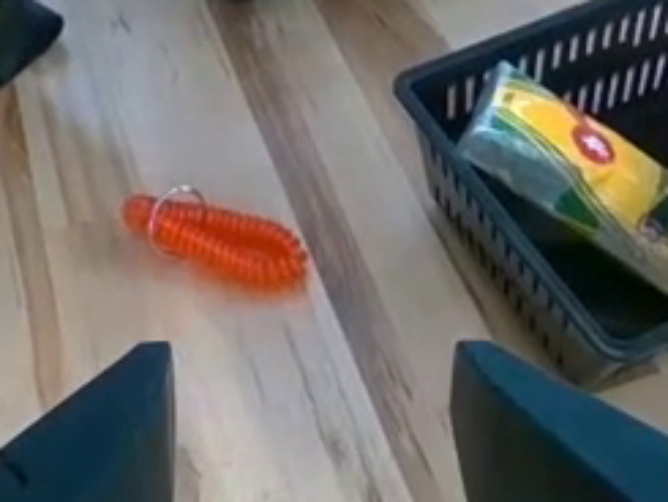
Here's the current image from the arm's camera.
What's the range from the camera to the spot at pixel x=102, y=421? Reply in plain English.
In this image, the depth of the spot at pixel x=102, y=421 is roughly 8.0 centimetres.
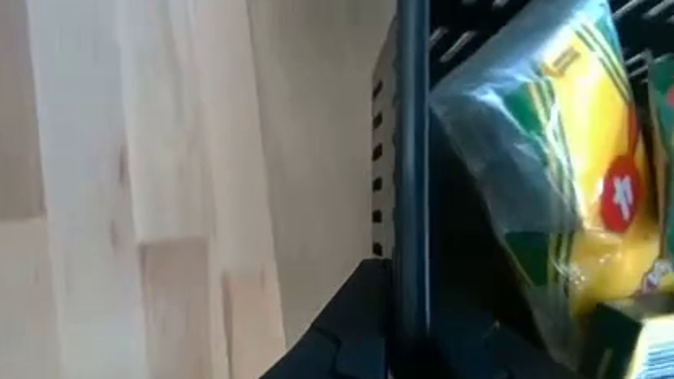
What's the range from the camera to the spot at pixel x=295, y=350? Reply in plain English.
In this image, the depth of the spot at pixel x=295, y=350 is roughly 6.8 centimetres.
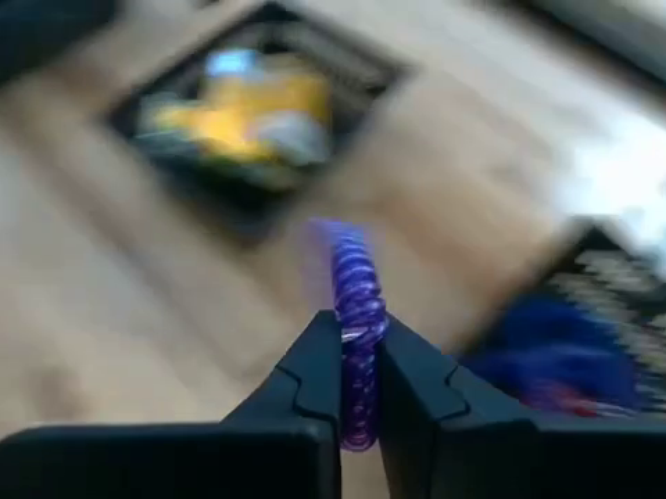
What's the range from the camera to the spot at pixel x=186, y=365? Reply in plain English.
In this image, the depth of the spot at pixel x=186, y=365 is roughly 23.5 centimetres.
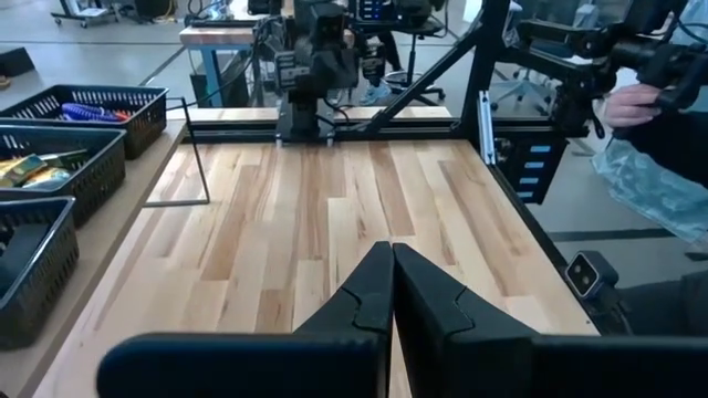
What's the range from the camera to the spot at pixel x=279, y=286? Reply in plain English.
In this image, the depth of the spot at pixel x=279, y=286 is roughly 46.4 centimetres.
